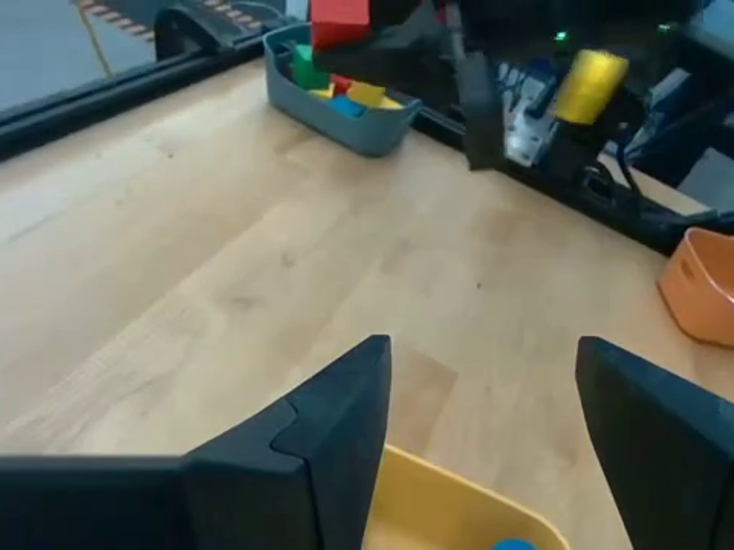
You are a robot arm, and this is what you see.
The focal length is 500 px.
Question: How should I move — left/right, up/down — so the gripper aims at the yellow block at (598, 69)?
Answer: Move the gripper 5.3 inches right and 3.3 inches up.

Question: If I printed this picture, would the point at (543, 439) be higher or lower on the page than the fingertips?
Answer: The point at (543, 439) is lower in the picture.

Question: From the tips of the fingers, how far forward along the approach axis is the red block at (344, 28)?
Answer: 8.2 inches ahead.

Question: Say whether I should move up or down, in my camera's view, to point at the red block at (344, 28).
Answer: Up, in its own frame.

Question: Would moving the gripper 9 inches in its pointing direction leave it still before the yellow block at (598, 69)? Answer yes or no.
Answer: Yes

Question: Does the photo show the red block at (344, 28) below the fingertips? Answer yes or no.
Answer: No.

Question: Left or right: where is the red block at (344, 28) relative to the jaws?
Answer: Easy: left.

